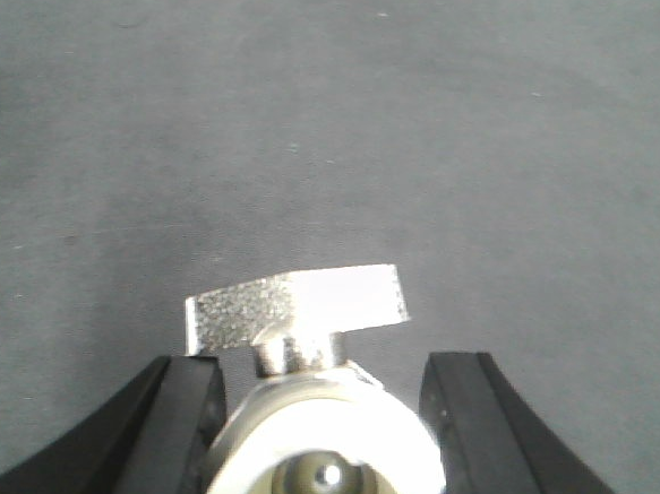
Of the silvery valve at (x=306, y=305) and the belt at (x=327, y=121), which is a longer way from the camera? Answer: I'd go with the belt.
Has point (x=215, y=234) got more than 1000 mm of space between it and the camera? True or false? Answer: False.
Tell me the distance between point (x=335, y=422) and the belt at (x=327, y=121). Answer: That's roughly 39.8 cm.
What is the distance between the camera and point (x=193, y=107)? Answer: Roughly 47.1 cm.
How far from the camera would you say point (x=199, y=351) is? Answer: I'd estimate 11.7 cm.
